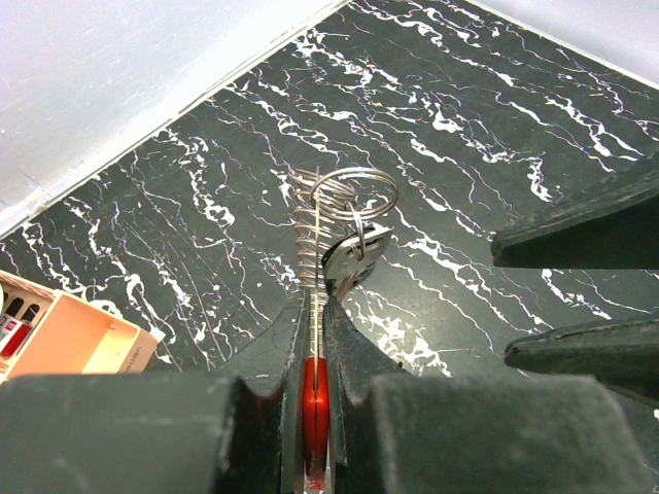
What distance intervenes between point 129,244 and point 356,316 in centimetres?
28.9

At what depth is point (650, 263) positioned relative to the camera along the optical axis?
0.13m

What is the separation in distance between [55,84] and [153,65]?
0.12m

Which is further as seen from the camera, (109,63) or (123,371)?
(109,63)

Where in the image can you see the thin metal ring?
[355,192]

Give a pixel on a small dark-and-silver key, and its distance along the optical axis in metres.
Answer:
[353,257], 0.133 metres

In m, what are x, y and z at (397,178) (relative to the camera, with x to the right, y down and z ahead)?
(0.094, -0.088, 0.501)

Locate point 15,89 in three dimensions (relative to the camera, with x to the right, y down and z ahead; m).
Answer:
(-0.347, -0.182, 0.452)

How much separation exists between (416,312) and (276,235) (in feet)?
0.60

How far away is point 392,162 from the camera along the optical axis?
513mm

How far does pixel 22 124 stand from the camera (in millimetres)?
476

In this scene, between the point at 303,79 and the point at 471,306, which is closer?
the point at 471,306

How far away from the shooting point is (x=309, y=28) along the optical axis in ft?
2.14

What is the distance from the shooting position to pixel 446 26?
2.053 feet

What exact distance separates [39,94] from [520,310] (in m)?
0.59

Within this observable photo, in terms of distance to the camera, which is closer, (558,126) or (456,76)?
(558,126)

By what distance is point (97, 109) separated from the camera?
52.6cm

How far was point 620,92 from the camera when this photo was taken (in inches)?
21.13

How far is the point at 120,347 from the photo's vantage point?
0.42 m
